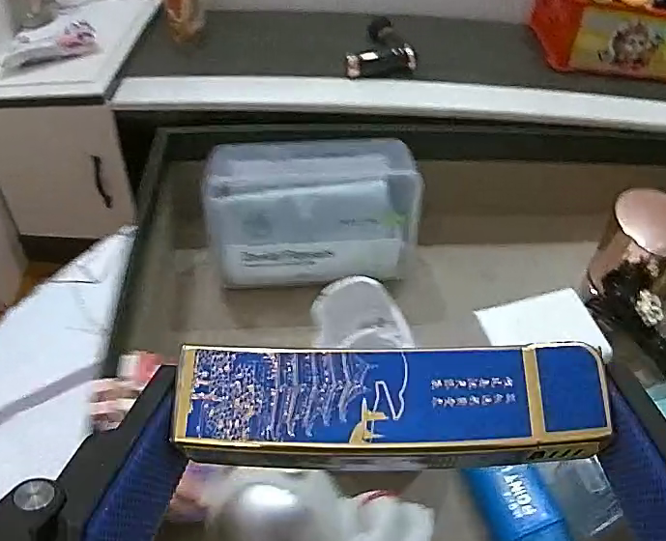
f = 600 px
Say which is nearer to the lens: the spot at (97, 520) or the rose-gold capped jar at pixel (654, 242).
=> The spot at (97, 520).
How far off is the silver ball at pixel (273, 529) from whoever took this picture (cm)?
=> 16.3 cm.
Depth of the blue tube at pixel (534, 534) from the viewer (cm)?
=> 18.3 cm.
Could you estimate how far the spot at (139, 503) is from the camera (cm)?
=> 8.6 cm.
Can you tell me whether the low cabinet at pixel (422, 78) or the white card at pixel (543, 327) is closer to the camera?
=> The white card.
